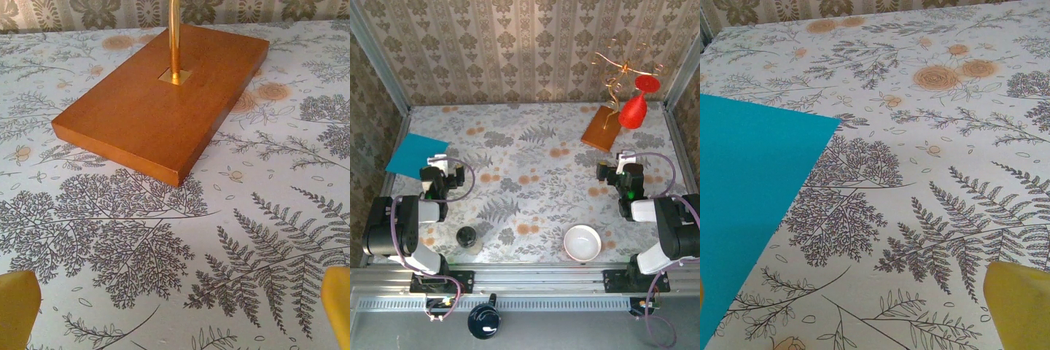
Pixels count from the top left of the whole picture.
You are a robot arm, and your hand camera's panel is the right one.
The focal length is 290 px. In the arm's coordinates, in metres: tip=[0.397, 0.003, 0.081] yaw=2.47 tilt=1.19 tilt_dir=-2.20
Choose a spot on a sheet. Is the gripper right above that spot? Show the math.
Sheet: pixel (703, 190)
Where the gripper would land: (856, 329)
Offset right in the image ≈ -0.111 m
Offset up in the image ≈ 0.097 m
Image right, in the arm's axes = (cos(yaw), sin(yaw)) = (cos(2.47), sin(2.47)) = (-0.783, 0.622)
Image up, in the arm's axes = (-sin(yaw), cos(yaw)) = (-0.622, -0.783)
Move = offset right * image right + offset up * image up = -0.111 * (-0.783, 0.622) + 0.097 * (-0.622, -0.783) = (0.027, -0.145) m
Target = tip + move = (0.397, 0.003) + (0.027, -0.145) = (0.424, -0.142) m
Length of the move = sqrt(0.027^2 + (-0.145)^2) = 0.147 m
Lined up (within 0.02 m)? 0.147 >= 0.02, so no
